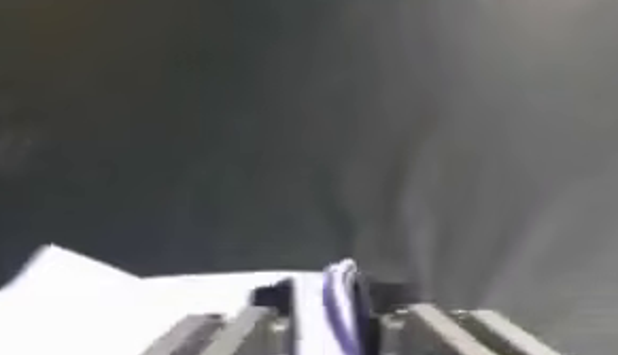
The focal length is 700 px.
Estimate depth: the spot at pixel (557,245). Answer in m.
Approx. 0.241m
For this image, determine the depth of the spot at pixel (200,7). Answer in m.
Approx. 0.403m
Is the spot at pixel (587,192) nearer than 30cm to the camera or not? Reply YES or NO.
YES
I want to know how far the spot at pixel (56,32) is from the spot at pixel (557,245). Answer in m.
Approx. 0.321m
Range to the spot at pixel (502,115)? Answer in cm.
Approx. 28.8cm
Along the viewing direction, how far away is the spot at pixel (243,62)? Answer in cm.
Approx. 35.5cm
